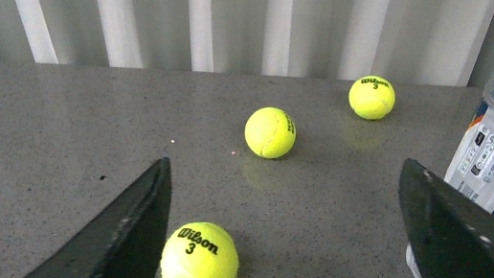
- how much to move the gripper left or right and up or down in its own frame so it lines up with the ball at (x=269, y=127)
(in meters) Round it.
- Move 0.02 m right and 0.21 m down.
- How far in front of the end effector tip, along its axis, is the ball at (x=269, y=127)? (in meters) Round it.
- 0.32 m along the approach axis.
